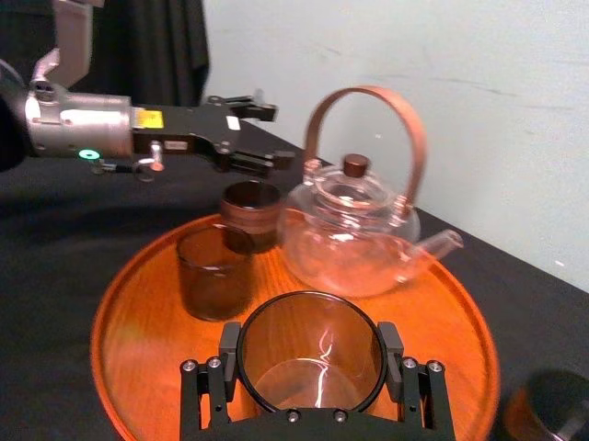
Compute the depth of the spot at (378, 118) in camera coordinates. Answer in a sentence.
The depth at the spot at (378, 118) is 56.8cm.
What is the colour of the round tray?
Orange
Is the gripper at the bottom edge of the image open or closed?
Closed around a cup
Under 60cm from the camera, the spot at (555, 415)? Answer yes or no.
Yes
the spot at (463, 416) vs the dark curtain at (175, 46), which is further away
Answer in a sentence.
Comparing how far the spot at (463, 416) and the dark curtain at (175, 46) are from the camera, the farther is the dark curtain at (175, 46).
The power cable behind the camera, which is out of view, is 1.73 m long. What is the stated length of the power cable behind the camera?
The power cable is stated to be 1.73 m long.
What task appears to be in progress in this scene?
A robot appears to be handling the cups of a tea set.
